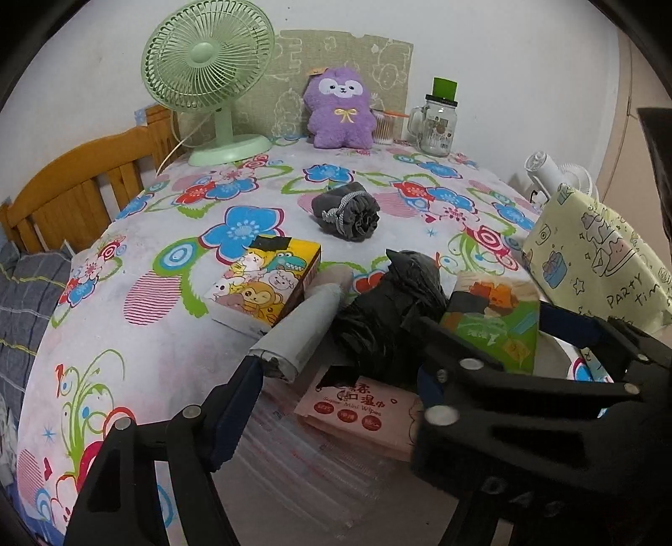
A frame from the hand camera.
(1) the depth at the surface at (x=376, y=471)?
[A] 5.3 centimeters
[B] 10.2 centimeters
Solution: B
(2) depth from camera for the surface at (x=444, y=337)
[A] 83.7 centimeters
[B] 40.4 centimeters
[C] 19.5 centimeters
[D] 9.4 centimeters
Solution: D
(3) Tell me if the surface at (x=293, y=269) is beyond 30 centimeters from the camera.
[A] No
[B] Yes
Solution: A
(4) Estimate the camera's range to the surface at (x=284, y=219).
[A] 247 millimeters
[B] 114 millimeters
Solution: A
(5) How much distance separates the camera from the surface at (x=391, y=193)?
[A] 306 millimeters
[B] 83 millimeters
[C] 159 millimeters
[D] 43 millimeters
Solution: A
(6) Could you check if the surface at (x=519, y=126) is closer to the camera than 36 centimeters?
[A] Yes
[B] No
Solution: B
